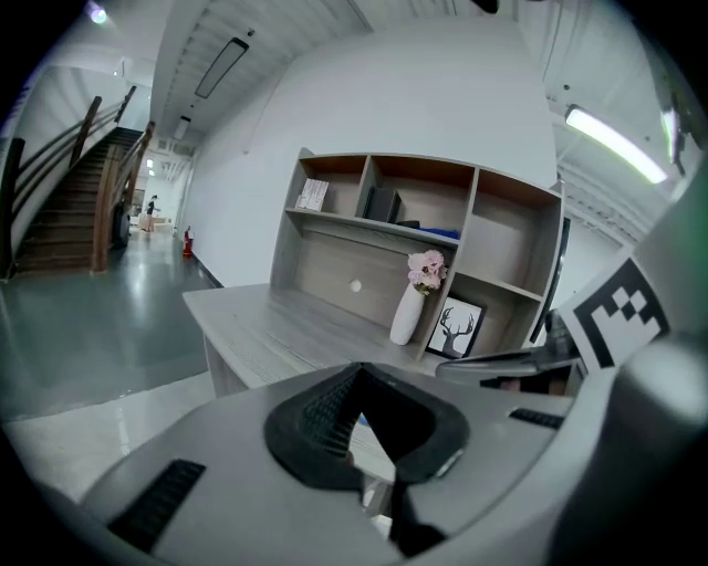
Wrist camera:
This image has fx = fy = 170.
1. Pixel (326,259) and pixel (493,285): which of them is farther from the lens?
pixel (326,259)
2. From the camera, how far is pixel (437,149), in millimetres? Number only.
471
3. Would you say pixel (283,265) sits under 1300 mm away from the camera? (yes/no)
Yes
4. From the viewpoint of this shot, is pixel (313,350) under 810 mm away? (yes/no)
Yes
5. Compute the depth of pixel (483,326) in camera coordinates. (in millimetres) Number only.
450
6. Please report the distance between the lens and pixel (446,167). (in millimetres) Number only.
370
